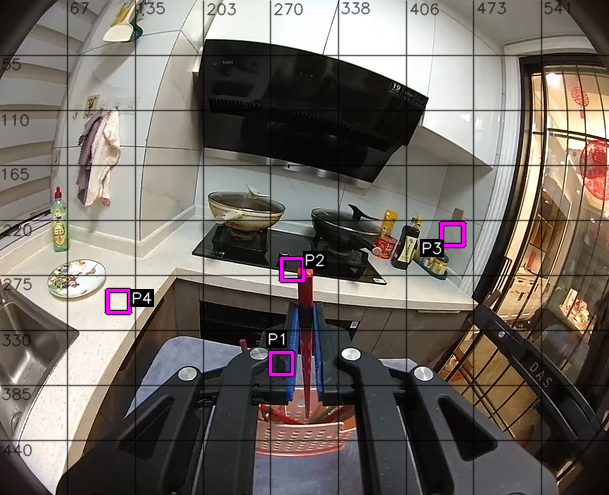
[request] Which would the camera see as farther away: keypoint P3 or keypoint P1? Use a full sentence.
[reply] Of keypoint P3 and keypoint P1, the one sitting further away is keypoint P3.
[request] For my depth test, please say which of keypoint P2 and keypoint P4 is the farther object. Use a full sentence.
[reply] Of keypoint P2 and keypoint P4, the one farther from the camera is keypoint P2.
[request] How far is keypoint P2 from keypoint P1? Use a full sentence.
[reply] The straight-line distance between keypoint P2 and keypoint P1 is 76.4 centimetres.
